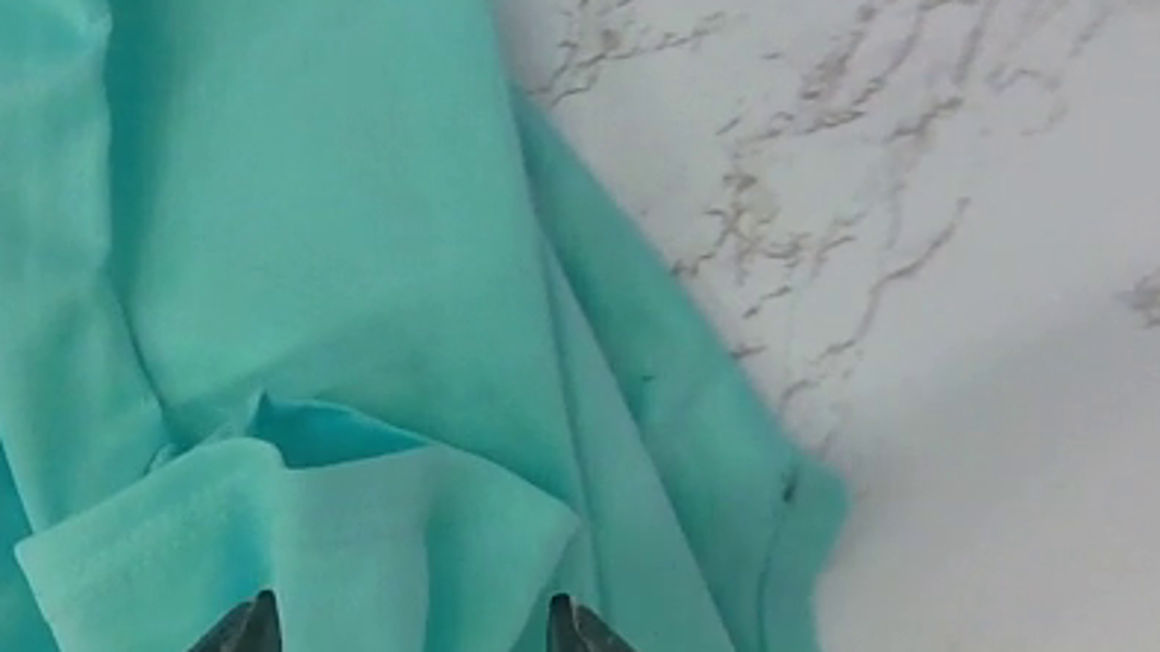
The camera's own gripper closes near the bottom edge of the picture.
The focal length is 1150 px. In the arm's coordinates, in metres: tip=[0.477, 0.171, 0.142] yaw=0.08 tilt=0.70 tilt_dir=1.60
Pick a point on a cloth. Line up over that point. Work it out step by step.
Cloth: pixel (60, 245)
Where the gripper would land: (396, 530)
Offset right in the image ≈ -0.068 m
Offset up in the image ≈ 0.055 m
Image right, in the arm's axes = (cos(yaw), sin(yaw)) = (cos(0.08), sin(0.08)) = (0.997, 0.080)
Image up, in the arm's axes = (-sin(yaw), cos(yaw)) = (-0.080, 0.997)
Move = offset right * image right + offset up * image up = -0.068 * (0.997, 0.080) + 0.055 * (-0.080, 0.997) = (-0.072, 0.049) m
Goal = tip + move = (0.477, 0.171) + (-0.072, 0.049) = (0.405, 0.220) m
Distance to move = sqrt((-0.072)^2 + 0.049^2) = 0.087 m
Lined up before the move (within 0.02 m)? 0.087 >= 0.02, so no
